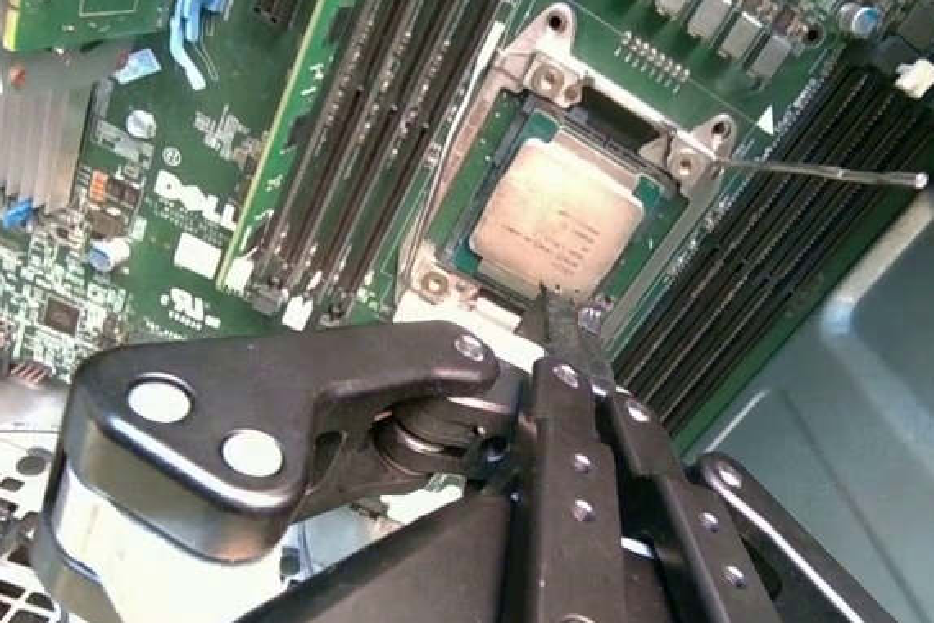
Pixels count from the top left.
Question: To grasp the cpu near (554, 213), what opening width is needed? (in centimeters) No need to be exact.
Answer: About 4 centimeters, judging by the image.

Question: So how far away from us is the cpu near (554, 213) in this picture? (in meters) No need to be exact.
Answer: It's about 0.19 meters away.

